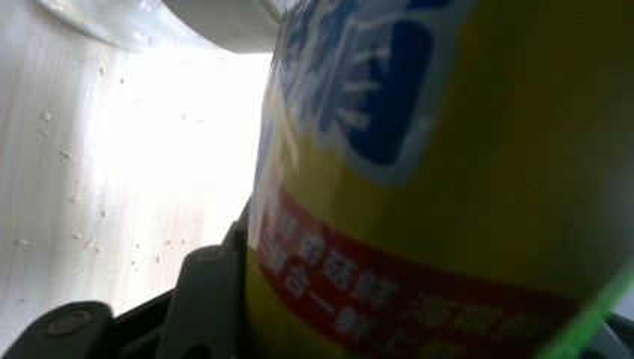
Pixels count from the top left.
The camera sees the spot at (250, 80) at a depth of 260 mm.
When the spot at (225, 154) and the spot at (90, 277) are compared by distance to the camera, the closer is the spot at (90, 277).
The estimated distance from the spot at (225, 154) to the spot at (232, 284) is 185 mm.
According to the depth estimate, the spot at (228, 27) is 105 mm from the camera.
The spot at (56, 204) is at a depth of 145 mm.
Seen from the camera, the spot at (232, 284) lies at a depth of 72 mm.
